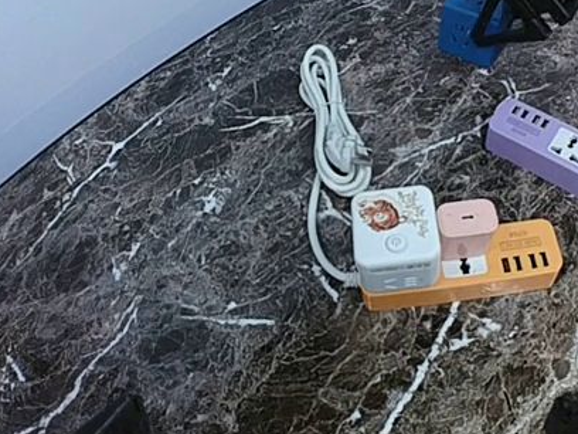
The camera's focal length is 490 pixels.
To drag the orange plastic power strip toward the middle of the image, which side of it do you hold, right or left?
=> left
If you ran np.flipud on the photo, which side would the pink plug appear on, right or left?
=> right
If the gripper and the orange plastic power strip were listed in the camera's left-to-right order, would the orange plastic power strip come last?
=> yes
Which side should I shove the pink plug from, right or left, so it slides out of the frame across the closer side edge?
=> left
